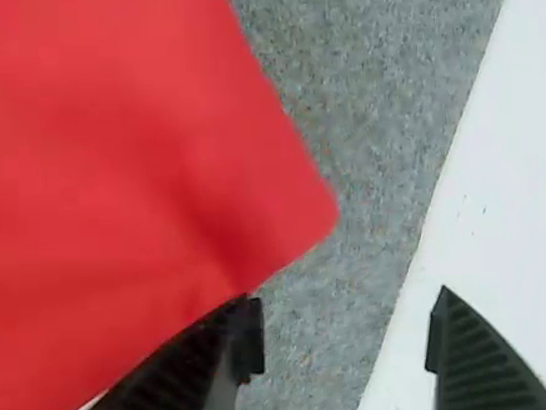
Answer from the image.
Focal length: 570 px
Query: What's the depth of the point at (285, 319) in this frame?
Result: Roughly 33.4 centimeters
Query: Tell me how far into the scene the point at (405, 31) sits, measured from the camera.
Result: Roughly 33.4 centimeters
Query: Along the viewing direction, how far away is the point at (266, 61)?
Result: Roughly 27.7 centimeters
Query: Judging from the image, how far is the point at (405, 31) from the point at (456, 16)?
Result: Roughly 4.9 centimeters
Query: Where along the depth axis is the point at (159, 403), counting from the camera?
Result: Roughly 9.8 centimeters
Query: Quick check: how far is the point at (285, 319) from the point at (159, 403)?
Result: Roughly 24.0 centimeters
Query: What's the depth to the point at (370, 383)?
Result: Roughly 37.8 centimeters
